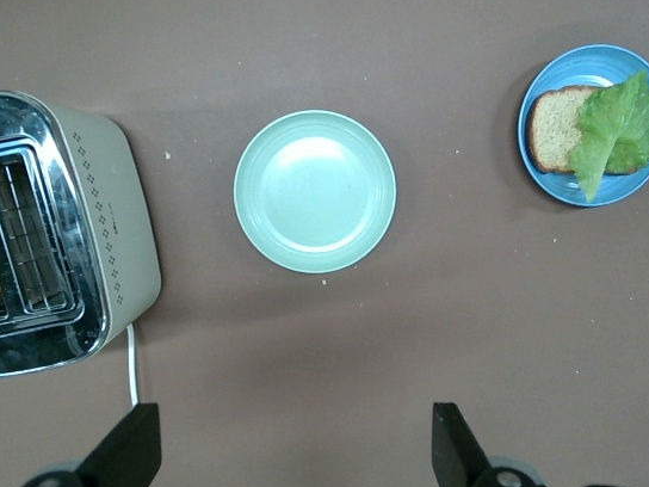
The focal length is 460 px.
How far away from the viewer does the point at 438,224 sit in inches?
23.69

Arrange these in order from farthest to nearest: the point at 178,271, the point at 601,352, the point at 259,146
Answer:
1. the point at 601,352
2. the point at 178,271
3. the point at 259,146

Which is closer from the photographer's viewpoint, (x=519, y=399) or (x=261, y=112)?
(x=261, y=112)

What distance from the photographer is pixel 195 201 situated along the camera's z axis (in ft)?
1.912

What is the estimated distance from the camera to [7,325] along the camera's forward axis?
1.352 feet

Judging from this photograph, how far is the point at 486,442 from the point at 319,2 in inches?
24.65

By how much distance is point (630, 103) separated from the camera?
21.64 inches

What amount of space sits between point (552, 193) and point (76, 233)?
0.538 meters

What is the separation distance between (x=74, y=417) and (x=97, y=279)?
311 millimetres

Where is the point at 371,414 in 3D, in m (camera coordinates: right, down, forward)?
(0.065, 0.235, 0.636)

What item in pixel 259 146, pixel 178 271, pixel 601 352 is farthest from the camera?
pixel 601 352

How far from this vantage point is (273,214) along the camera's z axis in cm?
58.3

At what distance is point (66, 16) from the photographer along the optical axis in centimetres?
54.3

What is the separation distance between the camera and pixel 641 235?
2.022ft

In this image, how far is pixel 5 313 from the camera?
412 millimetres

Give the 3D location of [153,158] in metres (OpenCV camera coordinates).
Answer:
(-0.213, -0.106, 0.573)

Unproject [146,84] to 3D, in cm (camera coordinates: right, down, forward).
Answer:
(-21.7, -19.4, 55.9)

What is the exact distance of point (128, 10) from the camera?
54.5 centimetres

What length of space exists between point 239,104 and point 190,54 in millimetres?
83

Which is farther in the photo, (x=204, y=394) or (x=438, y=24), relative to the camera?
(x=204, y=394)

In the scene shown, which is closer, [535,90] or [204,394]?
[535,90]

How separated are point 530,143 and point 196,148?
417 millimetres

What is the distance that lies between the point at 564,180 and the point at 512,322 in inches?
7.86
